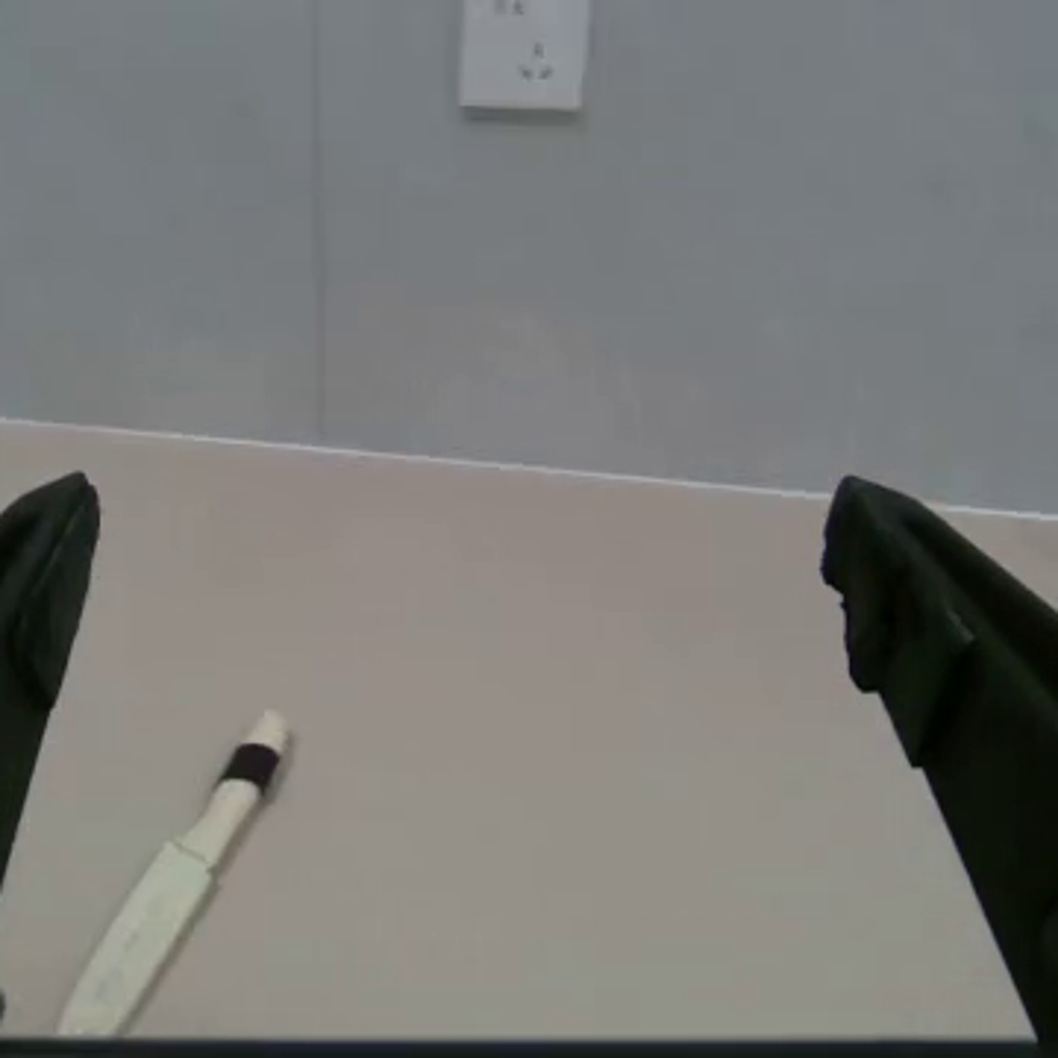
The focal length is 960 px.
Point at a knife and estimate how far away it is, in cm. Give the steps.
Location: (186, 865)
Opposite edges: (150, 863), (210, 901)
Span in pixels = √((210 − 150)² + (901 − 863)²) = 71 px
Physical span ≈ 2.8 cm
Depth = focal length × physical span / span in pixels = 960 × 2.8 / 71 = 37.9 cm
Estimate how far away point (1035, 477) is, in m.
0.729
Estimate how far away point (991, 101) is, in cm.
61.7
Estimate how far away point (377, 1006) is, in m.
0.347
